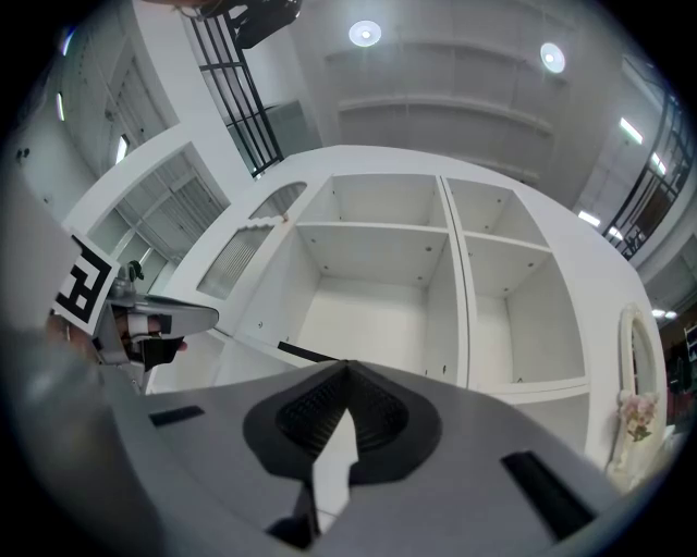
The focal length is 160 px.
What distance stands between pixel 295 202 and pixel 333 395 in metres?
0.526

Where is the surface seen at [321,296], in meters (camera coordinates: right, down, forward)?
(-0.103, 0.067, 0.574)

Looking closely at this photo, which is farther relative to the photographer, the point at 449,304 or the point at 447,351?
the point at 449,304

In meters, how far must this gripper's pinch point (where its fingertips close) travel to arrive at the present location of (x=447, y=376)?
0.218

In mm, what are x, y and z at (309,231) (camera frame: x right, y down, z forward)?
(-113, -128, 432)

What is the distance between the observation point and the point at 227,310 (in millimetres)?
291

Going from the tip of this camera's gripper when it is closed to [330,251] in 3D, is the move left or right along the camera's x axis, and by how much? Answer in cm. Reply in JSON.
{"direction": "left", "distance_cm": 5.4}

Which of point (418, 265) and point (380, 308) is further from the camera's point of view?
point (380, 308)

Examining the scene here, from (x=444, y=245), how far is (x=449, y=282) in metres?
0.102

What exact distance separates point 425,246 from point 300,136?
12.544 ft

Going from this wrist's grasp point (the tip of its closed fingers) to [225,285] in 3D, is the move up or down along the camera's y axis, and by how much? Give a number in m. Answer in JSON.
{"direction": "up", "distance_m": 0.033}

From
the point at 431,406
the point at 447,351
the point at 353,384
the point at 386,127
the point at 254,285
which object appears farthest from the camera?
the point at 386,127

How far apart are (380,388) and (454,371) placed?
196 mm

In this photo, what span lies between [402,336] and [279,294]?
360mm

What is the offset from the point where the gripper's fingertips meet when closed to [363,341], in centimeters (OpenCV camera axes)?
(4.3, 13.4, 35.7)

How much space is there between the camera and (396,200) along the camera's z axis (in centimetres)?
59.9

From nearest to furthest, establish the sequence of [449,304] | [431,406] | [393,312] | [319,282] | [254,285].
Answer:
1. [431,406]
2. [449,304]
3. [254,285]
4. [393,312]
5. [319,282]

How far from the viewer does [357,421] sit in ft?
0.298

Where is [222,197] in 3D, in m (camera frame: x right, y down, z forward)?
(-1.395, -0.875, 1.412)

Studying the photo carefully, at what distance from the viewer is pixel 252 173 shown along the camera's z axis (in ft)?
5.895

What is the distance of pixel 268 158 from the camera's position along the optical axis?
2029mm

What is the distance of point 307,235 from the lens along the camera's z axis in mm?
450

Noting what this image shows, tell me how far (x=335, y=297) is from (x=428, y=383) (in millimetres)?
498

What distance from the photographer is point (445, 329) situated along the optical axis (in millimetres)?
276

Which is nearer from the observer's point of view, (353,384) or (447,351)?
(353,384)

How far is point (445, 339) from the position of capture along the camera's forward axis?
0.263m

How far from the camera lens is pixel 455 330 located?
0.736 ft
